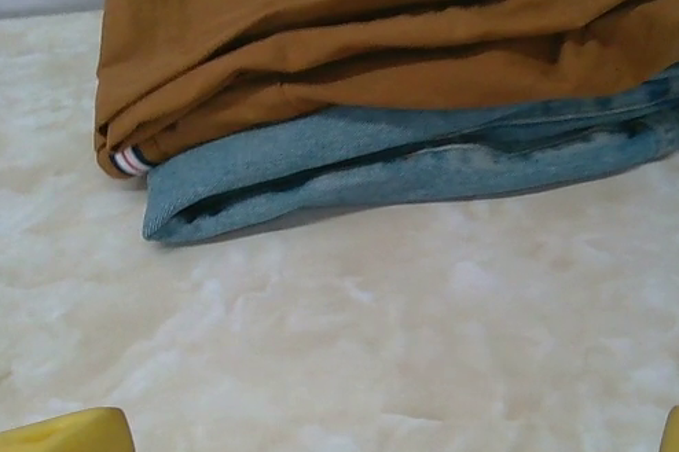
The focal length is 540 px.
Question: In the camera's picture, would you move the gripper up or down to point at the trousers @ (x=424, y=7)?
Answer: up

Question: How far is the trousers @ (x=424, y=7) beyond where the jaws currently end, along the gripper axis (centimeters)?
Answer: 20.3

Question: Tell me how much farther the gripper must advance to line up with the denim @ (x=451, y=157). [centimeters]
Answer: 18.5

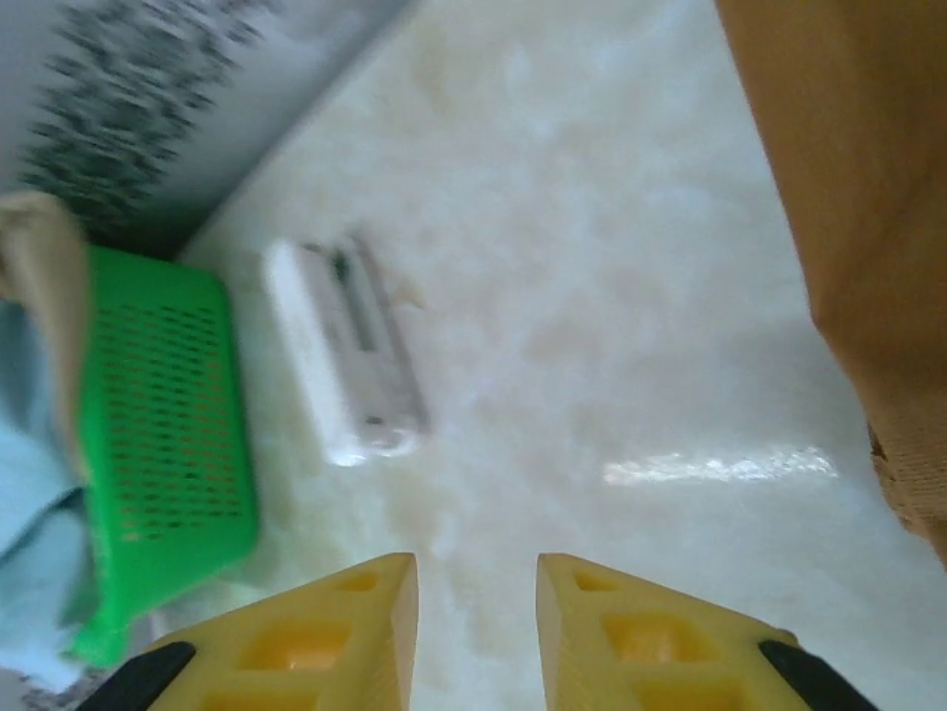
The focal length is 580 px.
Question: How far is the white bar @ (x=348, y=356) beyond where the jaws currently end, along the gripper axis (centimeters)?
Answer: 15.0

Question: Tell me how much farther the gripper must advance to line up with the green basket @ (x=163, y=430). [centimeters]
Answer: 21.4

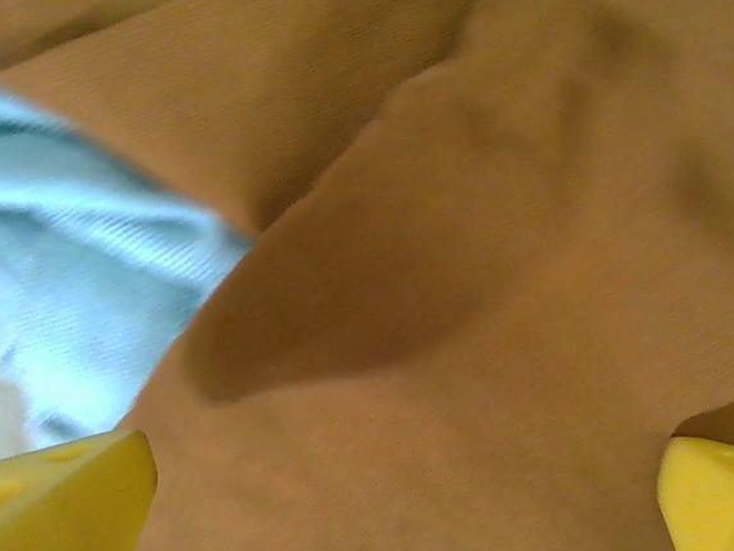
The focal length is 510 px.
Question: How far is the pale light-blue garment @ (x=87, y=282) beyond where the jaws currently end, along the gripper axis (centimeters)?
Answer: 3.4

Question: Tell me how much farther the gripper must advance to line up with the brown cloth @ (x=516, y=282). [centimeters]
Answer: 1.4

